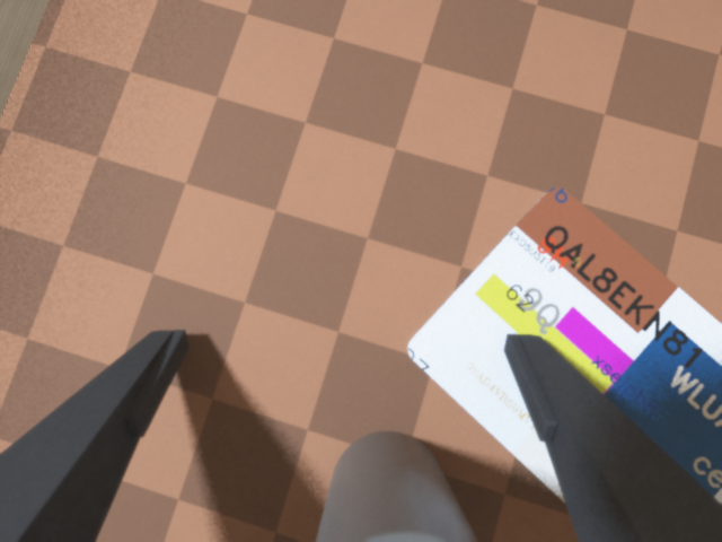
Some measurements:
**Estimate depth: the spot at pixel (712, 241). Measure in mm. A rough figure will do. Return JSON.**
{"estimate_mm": 110}

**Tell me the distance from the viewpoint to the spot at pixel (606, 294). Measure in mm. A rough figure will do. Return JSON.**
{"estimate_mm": 108}

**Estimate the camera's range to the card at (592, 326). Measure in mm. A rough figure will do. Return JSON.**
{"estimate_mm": 107}

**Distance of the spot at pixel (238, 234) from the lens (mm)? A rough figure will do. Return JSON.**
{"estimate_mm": 112}

